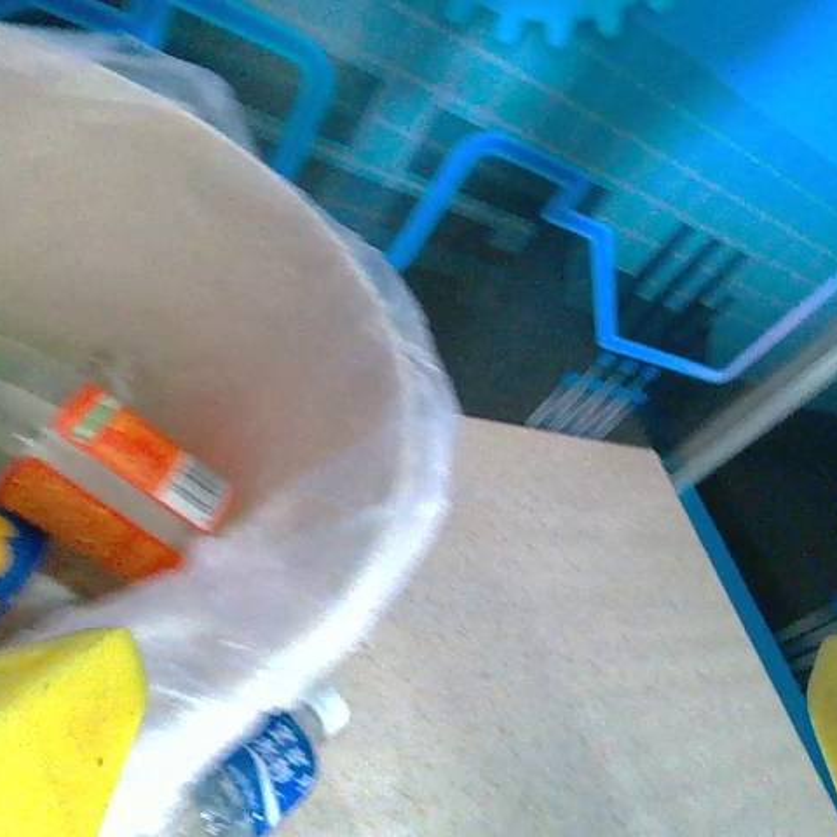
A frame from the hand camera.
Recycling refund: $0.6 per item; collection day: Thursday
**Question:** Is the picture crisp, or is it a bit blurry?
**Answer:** A bit blurry and grainy

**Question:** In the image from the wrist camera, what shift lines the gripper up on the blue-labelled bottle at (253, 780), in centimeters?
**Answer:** You point straight at the blue-labelled bottle at (253, 780) after moving 11.5 centimeters to the left and 25.7 centimeters down.

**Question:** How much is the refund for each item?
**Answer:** $0.6 per item

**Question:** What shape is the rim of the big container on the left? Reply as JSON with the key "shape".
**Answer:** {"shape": "round"}

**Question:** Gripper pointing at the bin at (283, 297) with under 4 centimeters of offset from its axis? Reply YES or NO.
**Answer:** NO

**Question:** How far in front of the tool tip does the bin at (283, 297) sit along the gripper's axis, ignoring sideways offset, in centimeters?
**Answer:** Ignoring sideways offset, the bin at (283, 297) is ahead of the fingertips along the tool axis by 22.1 centimeters.

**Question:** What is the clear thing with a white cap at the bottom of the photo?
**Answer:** It is a plastic bottle with a blue label.

